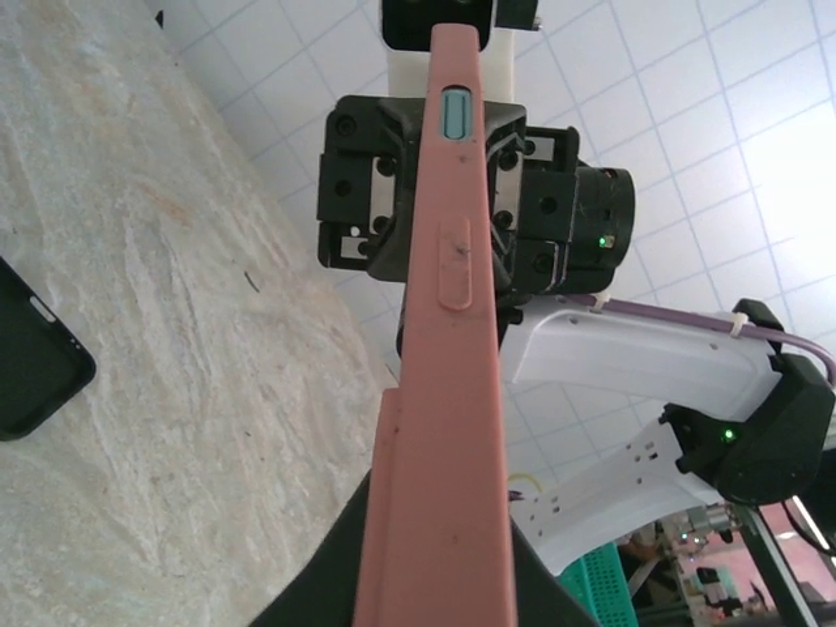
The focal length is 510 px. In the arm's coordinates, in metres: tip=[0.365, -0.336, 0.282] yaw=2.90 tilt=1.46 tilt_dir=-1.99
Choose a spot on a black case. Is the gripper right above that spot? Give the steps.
Black case: pixel (47, 366)
Spot straight below the gripper: left of the picture
Offset right in the picture ≈ -0.005 m, ignoring height (the point only appears right of the landing spot because of the viewpoint)
Offset up in the picture ≈ 0.167 m
Picture right, in the arm's axes = (cos(yaw), sin(yaw)) = (cos(2.90), sin(2.90)) = (-0.971, 0.239)
Picture up, in the arm's axes = (-sin(yaw), cos(yaw)) = (-0.239, -0.971)
Move = offset right * picture right + offset up * picture up = -0.005 * (-0.971, 0.239) + 0.167 * (-0.239, -0.971) = (-0.035, -0.163) m
Goal = tip + move = (0.365, -0.336) + (-0.035, -0.163) = (0.330, -0.499) m
Length of the move = sqrt((-0.035)^2 + (-0.163)^2) = 0.167 m
Lined up (within 0.02 m)? 0.167 >= 0.02, so no
